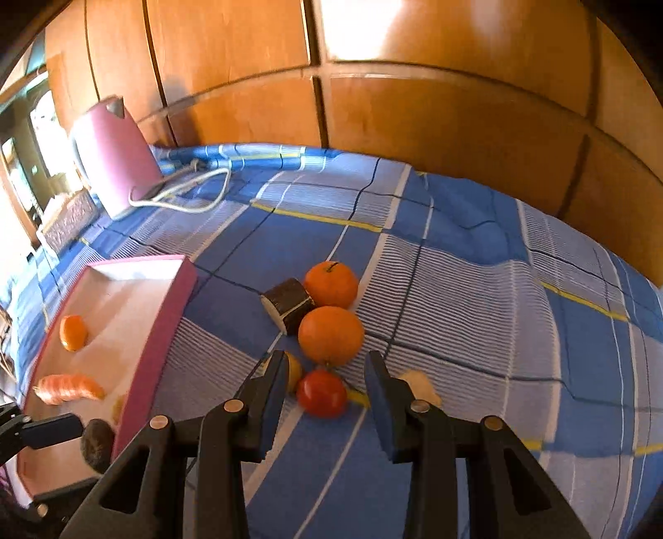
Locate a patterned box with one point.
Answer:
(68,218)

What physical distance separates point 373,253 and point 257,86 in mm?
345

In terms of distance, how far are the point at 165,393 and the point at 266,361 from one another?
3.39 inches

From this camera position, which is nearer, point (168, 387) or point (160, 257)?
point (168, 387)

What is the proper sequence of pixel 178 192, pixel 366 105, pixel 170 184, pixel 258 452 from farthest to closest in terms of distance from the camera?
1. pixel 170 184
2. pixel 178 192
3. pixel 366 105
4. pixel 258 452

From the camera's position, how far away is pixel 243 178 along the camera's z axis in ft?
1.160

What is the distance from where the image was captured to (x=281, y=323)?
6.69 inches

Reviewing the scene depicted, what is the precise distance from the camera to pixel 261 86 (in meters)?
0.307

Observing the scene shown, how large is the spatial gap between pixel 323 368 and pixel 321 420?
3.3 cm

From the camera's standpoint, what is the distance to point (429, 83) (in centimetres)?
22.6

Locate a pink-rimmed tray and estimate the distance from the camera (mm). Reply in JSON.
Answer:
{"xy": [162, 328], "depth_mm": 168}

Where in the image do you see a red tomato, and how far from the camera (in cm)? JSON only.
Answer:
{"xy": [322, 393], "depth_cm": 13.4}

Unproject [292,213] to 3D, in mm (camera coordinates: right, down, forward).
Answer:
(-38, -86, 282)

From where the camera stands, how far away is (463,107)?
230 millimetres

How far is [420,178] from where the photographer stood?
0.950 feet

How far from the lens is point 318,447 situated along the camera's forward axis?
0.131 meters

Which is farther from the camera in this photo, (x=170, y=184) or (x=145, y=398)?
(x=170, y=184)

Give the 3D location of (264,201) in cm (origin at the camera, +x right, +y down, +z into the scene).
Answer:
(-7.8, -11.0, 30.1)

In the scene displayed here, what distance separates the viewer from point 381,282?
0.208 meters

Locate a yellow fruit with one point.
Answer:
(293, 371)

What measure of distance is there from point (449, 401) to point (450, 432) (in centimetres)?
9.4
